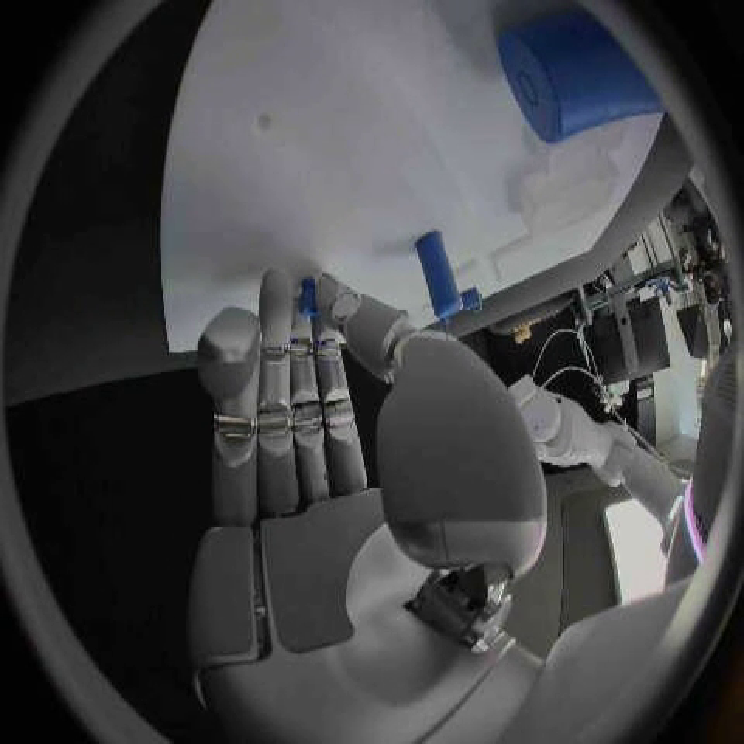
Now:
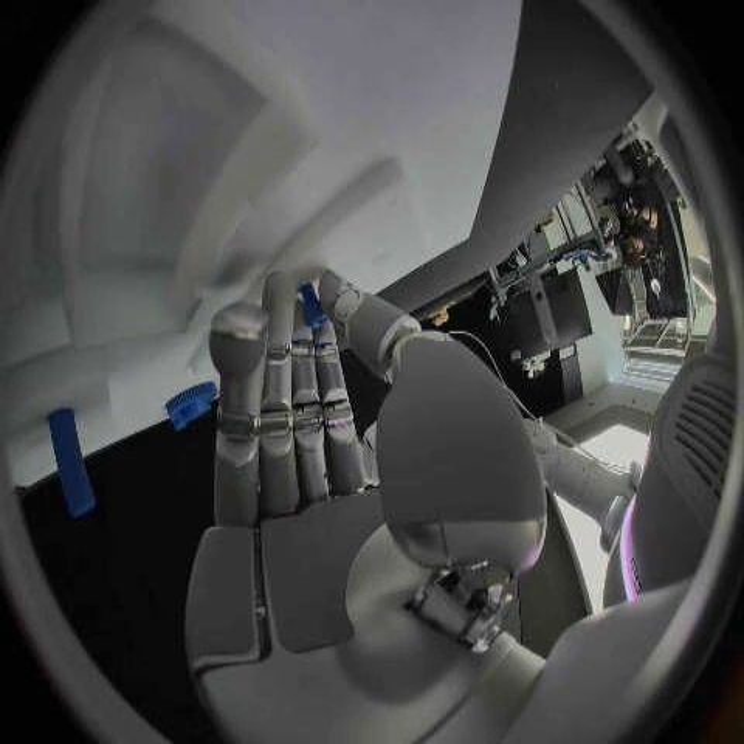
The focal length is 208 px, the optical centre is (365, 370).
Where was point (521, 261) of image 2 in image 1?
[607, 284]
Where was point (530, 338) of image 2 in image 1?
[614, 364]
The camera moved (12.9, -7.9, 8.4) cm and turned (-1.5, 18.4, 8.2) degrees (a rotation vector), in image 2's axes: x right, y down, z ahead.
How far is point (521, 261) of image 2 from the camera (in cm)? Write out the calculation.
In image 1: (607, 284)
Lens distortion: too large to triangulate
Estimated depth ≈ 119.1 cm
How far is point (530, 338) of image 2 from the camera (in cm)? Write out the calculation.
In image 1: (614, 364)
Lens distortion: too large to triangulate
Estimated depth ≈ 89.4 cm
